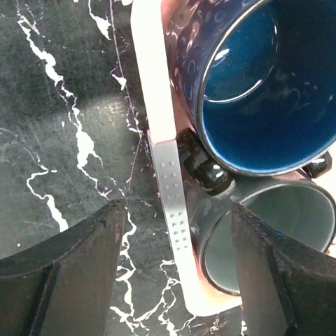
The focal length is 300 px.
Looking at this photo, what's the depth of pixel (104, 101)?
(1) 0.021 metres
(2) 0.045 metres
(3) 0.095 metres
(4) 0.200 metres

4

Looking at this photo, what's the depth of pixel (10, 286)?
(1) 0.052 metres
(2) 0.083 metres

1

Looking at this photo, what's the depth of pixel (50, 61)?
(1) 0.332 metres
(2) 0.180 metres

2

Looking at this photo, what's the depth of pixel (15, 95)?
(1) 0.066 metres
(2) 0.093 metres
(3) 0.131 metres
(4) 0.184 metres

4

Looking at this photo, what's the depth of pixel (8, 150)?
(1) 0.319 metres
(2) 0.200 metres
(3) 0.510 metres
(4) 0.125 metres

2

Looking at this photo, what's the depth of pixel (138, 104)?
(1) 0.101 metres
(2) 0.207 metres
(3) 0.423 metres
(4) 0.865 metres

2

